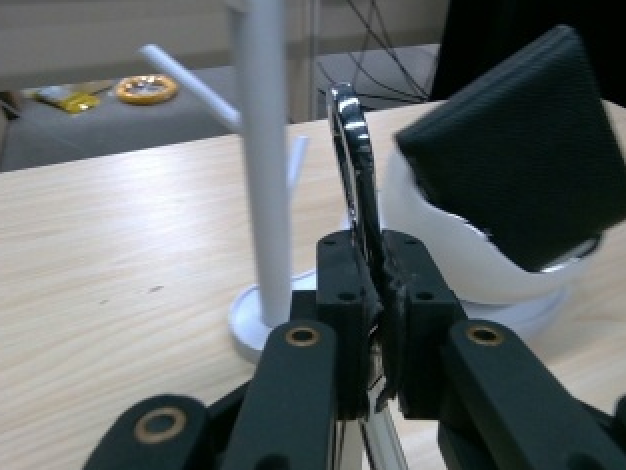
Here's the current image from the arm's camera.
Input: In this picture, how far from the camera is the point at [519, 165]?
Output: about 22.0 cm
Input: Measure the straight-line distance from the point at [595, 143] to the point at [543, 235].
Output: about 5.4 cm
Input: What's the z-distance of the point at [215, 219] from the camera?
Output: about 36.8 cm
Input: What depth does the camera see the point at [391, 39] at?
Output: about 183.6 cm
